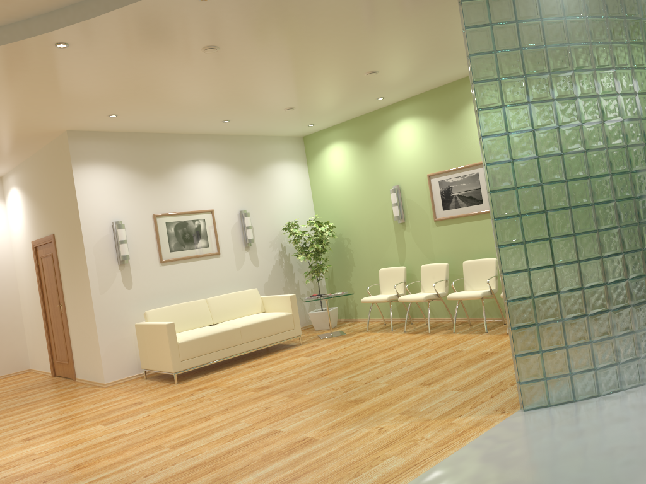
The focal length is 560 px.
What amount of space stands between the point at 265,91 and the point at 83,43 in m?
2.53

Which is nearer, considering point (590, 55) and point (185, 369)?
point (590, 55)

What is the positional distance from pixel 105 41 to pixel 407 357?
4371 millimetres

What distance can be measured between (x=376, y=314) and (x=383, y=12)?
5365 millimetres

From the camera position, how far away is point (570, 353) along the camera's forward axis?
160 inches

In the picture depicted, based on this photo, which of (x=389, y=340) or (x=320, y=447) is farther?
(x=389, y=340)

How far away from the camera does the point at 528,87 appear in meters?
4.06

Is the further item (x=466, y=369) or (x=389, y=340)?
(x=389, y=340)

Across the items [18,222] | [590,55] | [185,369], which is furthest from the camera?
[18,222]

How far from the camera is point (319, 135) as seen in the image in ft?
31.9

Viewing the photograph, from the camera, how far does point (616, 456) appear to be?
311cm

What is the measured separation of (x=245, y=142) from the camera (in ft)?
30.0

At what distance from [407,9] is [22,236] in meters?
7.22

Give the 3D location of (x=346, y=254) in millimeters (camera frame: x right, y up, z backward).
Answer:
(394, -210, -9568)

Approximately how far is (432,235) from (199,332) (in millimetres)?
3594

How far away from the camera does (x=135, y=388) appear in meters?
6.85

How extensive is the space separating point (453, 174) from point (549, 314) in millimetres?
4100

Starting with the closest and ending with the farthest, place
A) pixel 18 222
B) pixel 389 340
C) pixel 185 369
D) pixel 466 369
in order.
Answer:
pixel 466 369 → pixel 185 369 → pixel 389 340 → pixel 18 222

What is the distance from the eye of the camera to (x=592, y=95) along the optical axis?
4178 mm

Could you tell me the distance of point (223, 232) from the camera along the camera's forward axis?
28.4 ft

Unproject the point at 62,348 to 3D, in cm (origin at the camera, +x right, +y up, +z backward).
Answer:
(-384, -158, -825)

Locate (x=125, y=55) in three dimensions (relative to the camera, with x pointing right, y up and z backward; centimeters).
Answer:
(-177, 167, -501)

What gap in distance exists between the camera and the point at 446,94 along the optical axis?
25.6 feet
